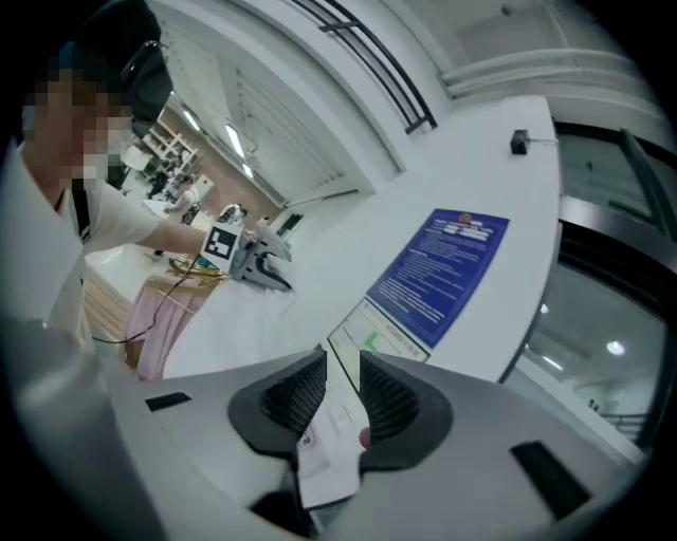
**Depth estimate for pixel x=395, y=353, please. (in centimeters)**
Pixel x=395, y=353 sits about 37.6 cm away.

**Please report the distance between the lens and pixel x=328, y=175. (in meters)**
I'd estimate 2.021 m.

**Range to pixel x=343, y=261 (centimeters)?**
Its depth is about 82.4 cm.

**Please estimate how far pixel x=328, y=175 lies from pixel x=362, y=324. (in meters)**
My estimate is 2.154 m.

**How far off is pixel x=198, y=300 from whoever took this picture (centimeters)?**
The depth is 39.1 cm.

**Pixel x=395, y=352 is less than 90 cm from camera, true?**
yep

